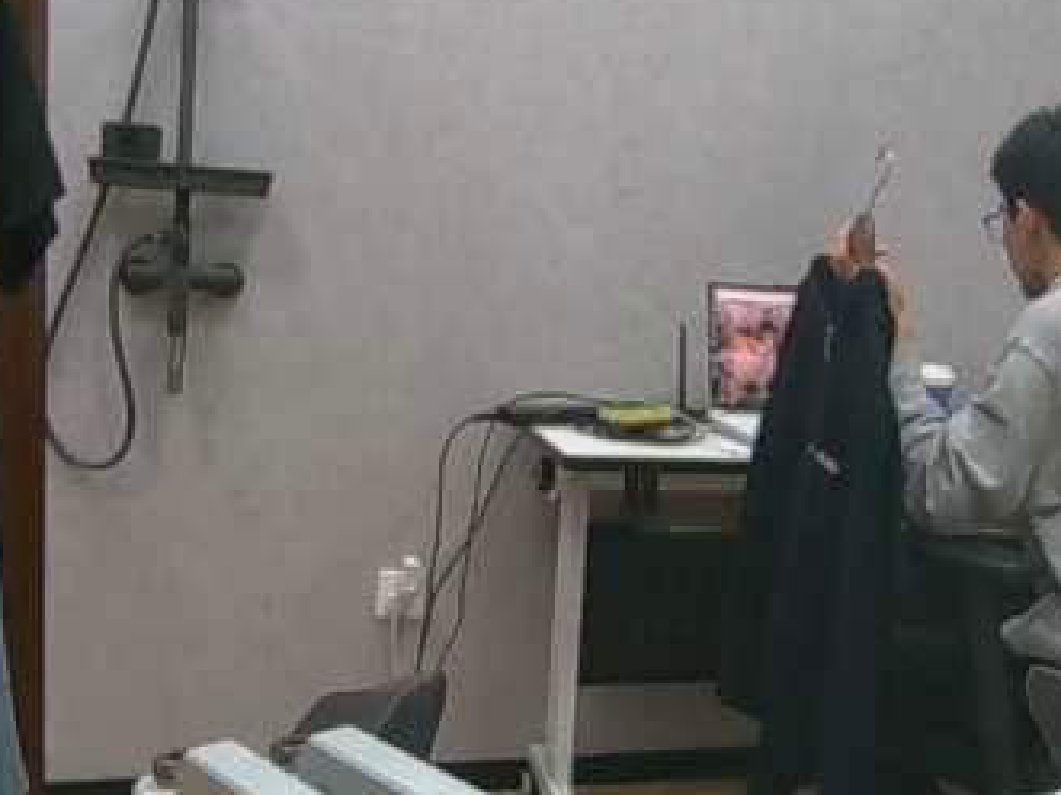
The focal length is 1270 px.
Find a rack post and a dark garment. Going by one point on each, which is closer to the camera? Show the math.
Rack post: pixel (17, 424), depth ≈ 133.1 cm
Dark garment: pixel (815, 533), depth ≈ 152.9 cm
Compare the depths: 133.1 < 152.9
Answer: rack post
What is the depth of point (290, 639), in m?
2.285
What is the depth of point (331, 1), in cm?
216.7
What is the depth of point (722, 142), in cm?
240.8
